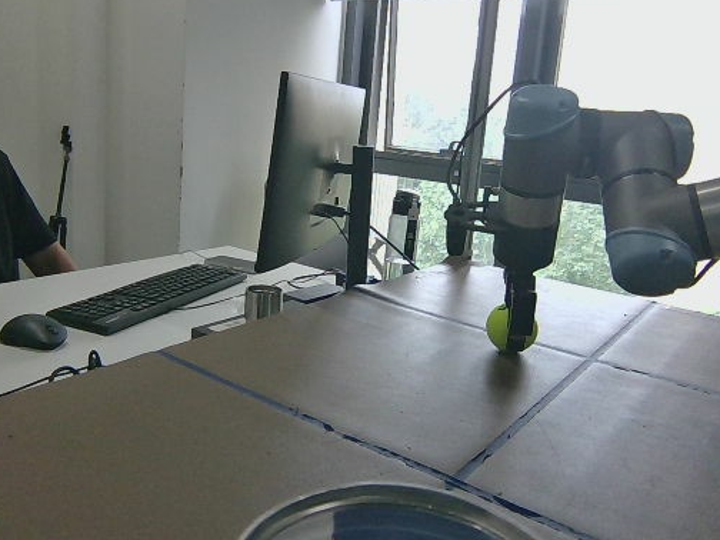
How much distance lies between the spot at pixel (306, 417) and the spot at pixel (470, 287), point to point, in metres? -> 0.613 m
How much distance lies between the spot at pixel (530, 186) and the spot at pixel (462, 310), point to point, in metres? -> 0.363 m
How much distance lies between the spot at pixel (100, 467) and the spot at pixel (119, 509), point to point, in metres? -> 0.062 m
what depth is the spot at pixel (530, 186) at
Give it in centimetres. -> 73.8 cm
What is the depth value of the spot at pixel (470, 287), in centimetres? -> 120.8 cm
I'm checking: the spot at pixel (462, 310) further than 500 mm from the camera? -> Yes
